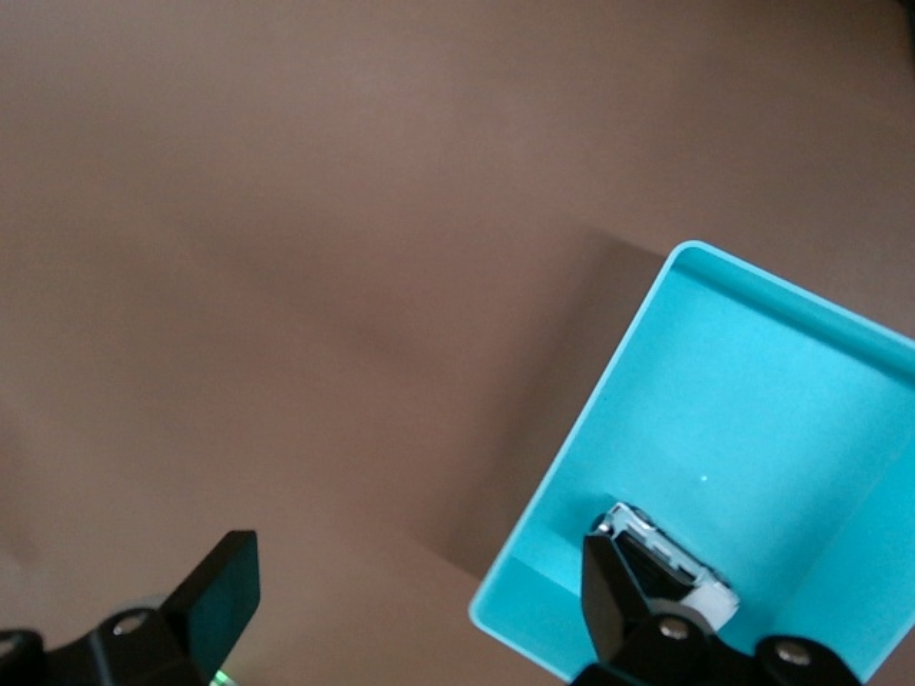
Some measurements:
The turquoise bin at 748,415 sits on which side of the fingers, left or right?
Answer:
right
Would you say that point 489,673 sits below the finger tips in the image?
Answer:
yes
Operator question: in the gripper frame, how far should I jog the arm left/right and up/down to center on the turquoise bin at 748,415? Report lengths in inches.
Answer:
right by 9.5, down by 1.1
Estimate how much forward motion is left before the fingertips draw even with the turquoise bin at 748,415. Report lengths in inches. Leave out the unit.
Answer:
10.6
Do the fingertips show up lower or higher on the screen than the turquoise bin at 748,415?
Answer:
lower
